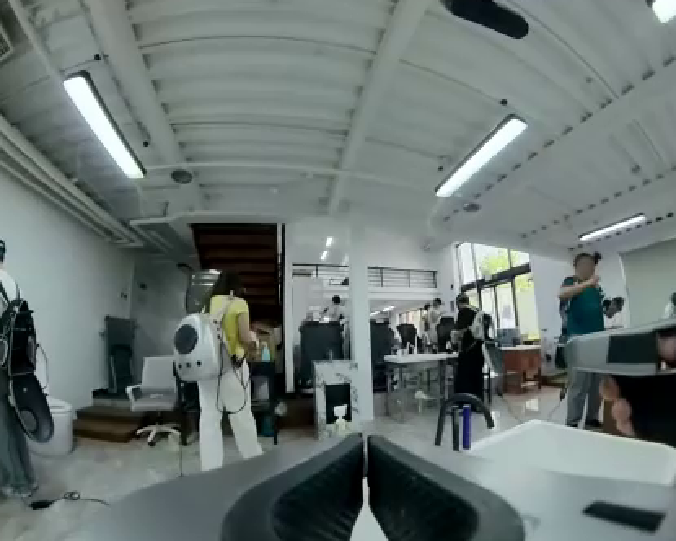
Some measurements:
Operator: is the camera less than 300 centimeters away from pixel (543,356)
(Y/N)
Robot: N
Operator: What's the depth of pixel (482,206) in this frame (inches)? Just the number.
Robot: 117.0
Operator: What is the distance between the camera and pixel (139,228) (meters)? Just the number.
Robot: 3.048
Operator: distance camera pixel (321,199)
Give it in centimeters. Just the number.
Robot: 332.6
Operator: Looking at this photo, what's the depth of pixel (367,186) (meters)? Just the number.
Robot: 3.062
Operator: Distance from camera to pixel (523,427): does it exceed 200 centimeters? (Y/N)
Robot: N
